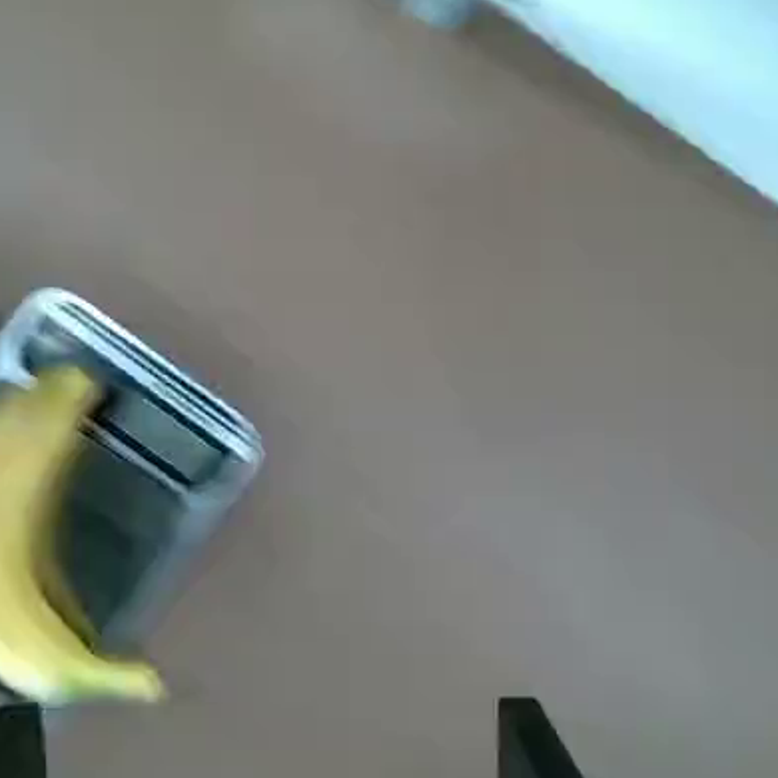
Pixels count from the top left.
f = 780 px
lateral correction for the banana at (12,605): 0.145m to the left
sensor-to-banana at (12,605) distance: 0.382m
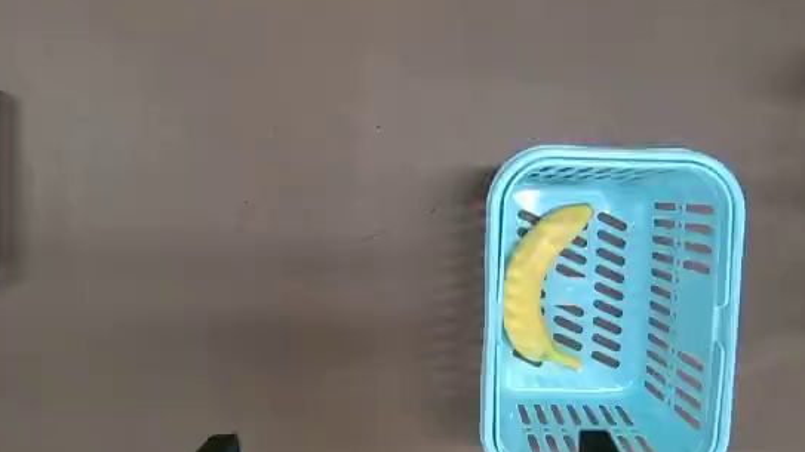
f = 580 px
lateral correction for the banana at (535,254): 0.094m to the right
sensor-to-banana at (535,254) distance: 0.558m
